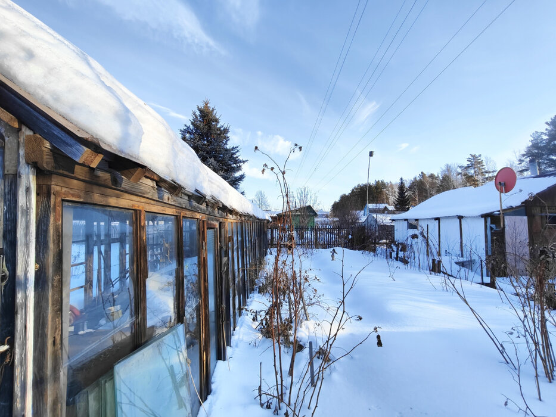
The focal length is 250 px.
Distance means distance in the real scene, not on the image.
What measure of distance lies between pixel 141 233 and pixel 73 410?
0.94 meters

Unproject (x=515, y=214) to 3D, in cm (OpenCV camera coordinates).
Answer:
(892, 24, 940)

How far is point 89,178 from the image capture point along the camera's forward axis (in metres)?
1.19

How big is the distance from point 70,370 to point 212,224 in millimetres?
2485

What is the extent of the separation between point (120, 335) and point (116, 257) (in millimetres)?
466

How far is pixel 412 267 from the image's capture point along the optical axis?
10.2 meters

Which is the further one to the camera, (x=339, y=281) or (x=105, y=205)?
(x=339, y=281)

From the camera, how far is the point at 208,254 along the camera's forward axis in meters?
3.37

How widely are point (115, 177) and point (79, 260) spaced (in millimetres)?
451

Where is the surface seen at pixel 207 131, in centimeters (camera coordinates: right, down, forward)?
(-498, -538, 1755)

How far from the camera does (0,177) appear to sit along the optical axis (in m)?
0.88

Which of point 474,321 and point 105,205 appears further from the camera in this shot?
point 474,321

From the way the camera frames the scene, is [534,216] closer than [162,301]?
No

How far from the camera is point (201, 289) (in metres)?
2.95

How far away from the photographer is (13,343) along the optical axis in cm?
87

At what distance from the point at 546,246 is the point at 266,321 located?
383 cm

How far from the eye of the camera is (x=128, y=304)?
1.57 metres

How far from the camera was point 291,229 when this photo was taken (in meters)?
2.34

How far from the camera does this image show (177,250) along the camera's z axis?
2.32 meters

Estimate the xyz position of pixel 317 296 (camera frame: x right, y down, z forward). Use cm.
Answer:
(93, 205, 579)

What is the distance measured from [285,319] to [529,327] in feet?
9.73

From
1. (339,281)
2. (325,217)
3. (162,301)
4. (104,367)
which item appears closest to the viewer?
(104,367)

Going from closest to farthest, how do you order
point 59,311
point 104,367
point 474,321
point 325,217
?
point 59,311, point 104,367, point 474,321, point 325,217
